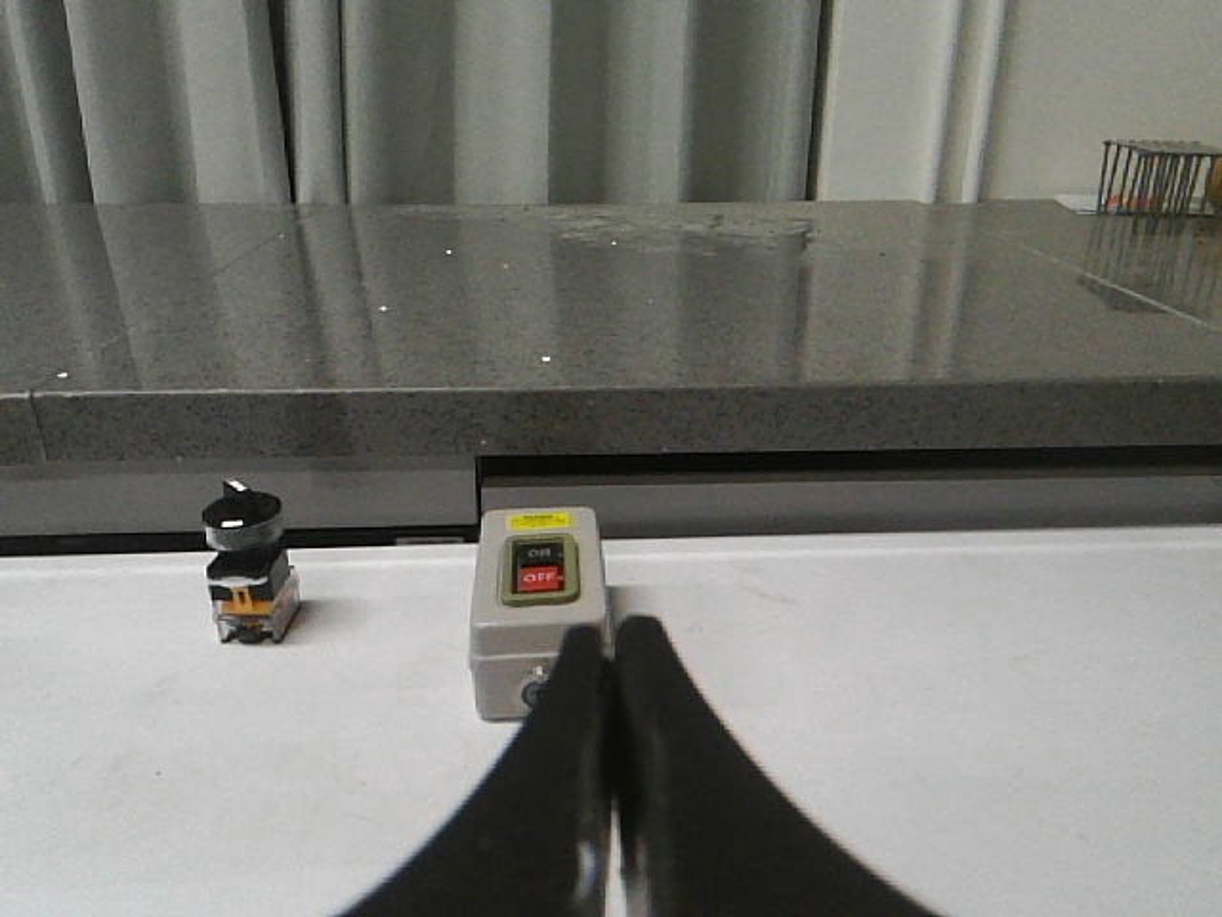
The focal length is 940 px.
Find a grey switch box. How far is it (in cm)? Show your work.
Pixel: (541, 583)
Endpoints: (472, 613), (606, 613)
Size in the image = 606 - 472 = 134 px
Real size ~ 5.5 cm
Distance from the camera = focal length * real size / size in the image = 940 * 5.5 / 134 = 38.6 cm
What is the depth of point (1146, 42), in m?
1.080
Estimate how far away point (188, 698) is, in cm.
41.0
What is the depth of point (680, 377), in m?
0.522
